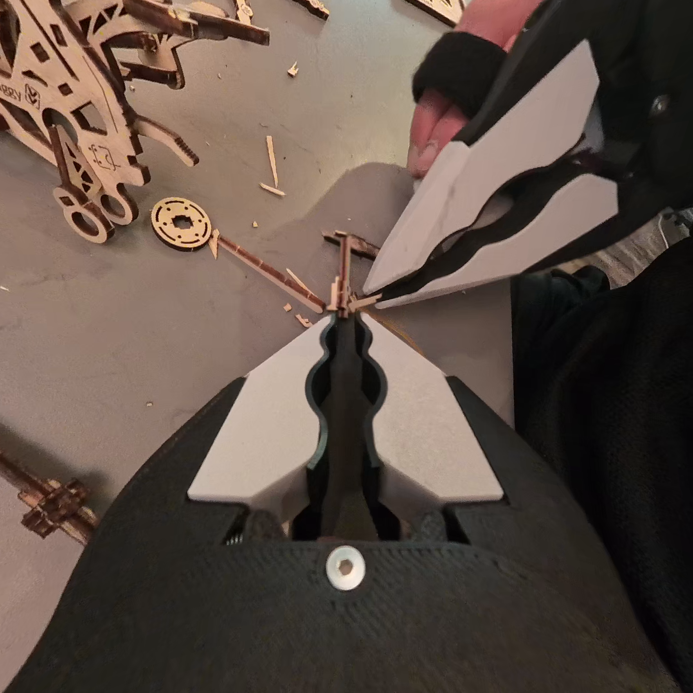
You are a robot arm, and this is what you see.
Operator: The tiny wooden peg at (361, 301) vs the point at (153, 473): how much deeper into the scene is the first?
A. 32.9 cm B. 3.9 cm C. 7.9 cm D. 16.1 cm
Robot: C. 7.9 cm
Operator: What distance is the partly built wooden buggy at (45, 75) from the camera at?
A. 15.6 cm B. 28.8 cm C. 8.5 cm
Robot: C. 8.5 cm
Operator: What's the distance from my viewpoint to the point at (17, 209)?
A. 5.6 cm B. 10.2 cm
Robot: B. 10.2 cm
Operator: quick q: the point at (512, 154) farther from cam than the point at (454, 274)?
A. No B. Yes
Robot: A. No
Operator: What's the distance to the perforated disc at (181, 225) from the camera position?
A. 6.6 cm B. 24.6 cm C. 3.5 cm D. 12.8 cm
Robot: D. 12.8 cm
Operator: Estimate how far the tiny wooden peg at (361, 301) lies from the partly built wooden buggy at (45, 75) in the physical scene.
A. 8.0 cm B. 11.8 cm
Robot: B. 11.8 cm
